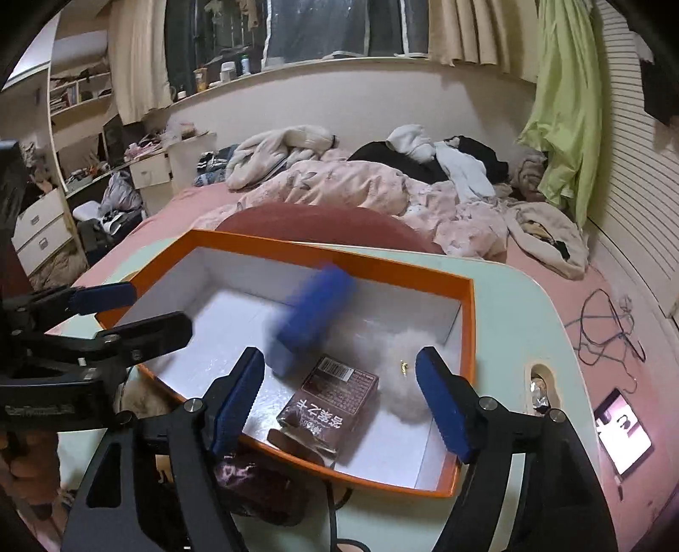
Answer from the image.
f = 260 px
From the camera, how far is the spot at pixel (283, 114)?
~113.1 centimetres.
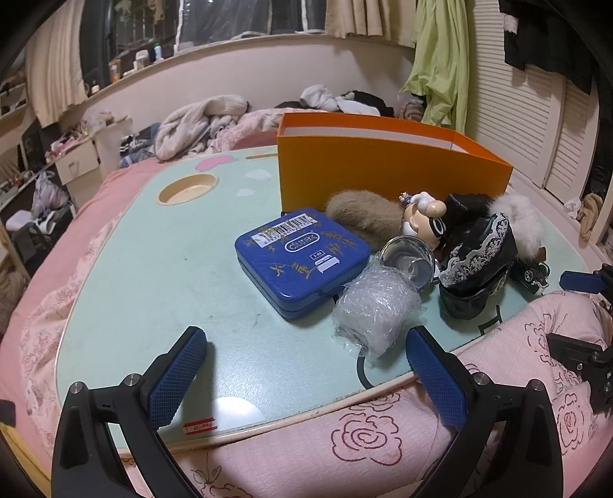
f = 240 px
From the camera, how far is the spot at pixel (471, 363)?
~8.6 centimetres.
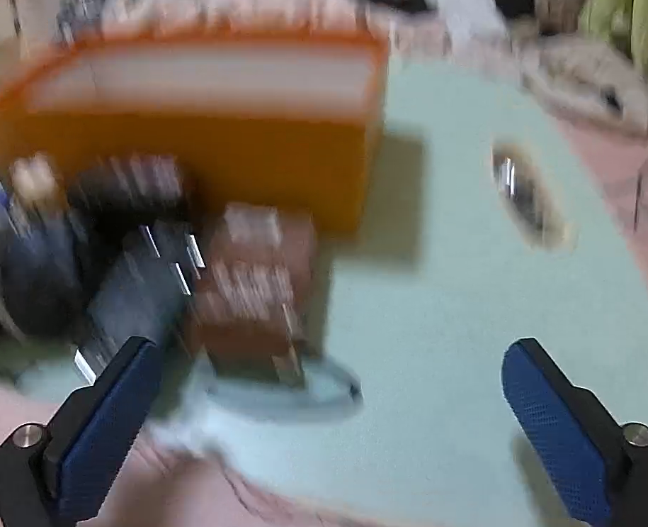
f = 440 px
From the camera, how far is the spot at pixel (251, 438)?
~13.1 centimetres.
